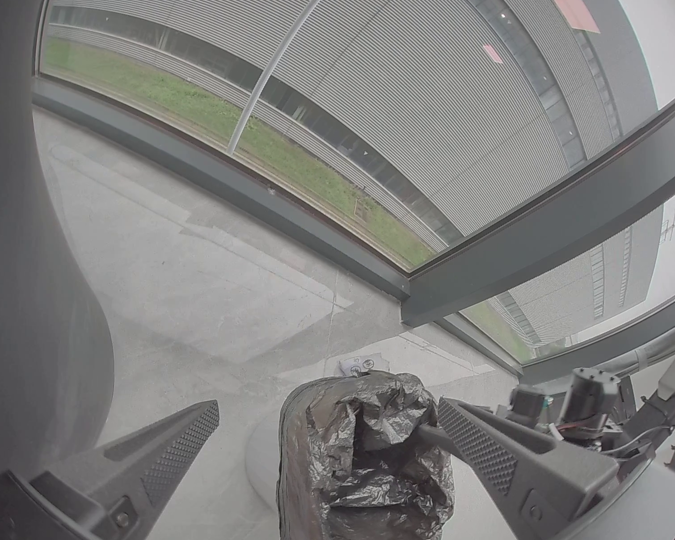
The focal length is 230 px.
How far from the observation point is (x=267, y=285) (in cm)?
47.3

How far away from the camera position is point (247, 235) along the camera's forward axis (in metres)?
0.499

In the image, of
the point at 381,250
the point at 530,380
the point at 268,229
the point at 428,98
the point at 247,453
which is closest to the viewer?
the point at 247,453

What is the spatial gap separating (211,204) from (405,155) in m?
0.447

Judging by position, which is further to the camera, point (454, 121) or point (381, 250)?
point (381, 250)

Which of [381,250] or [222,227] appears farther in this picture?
[381,250]

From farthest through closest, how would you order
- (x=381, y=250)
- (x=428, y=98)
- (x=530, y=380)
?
(x=530, y=380) > (x=381, y=250) > (x=428, y=98)

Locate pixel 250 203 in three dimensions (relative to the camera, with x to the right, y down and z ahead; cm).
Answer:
(-19.9, -15.6, 50.7)

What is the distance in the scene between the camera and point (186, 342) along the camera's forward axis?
0.321 meters

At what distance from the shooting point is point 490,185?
1.661 ft

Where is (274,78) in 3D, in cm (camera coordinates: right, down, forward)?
(-12.3, -39.4, 38.7)

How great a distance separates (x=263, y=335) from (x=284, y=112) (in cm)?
46.2

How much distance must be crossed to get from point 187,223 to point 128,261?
0.143 metres

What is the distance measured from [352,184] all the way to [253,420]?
1.779ft

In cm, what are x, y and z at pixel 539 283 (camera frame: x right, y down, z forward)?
(83.4, 3.9, 78.3)

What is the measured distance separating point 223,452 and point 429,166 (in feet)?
2.239

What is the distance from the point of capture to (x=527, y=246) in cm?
47.1

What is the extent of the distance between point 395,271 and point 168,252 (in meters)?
0.621

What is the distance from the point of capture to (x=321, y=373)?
1.490 feet

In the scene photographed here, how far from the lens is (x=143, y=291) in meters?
0.309

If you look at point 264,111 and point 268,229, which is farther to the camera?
point 268,229

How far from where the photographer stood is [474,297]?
1.855 ft

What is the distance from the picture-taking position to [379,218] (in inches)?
24.29
